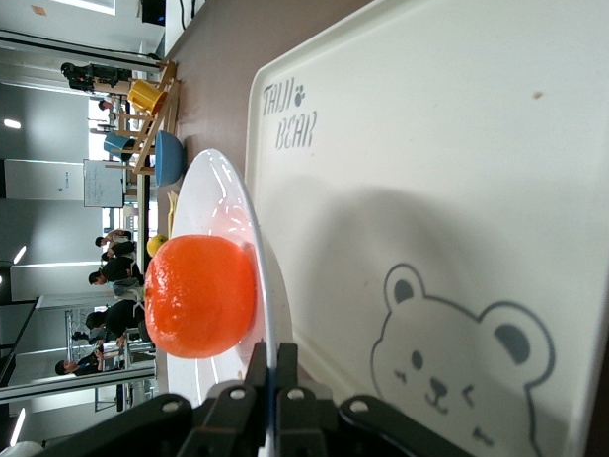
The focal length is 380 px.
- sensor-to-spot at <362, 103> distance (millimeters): 248
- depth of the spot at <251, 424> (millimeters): 109
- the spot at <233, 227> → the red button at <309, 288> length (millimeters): Not in view.
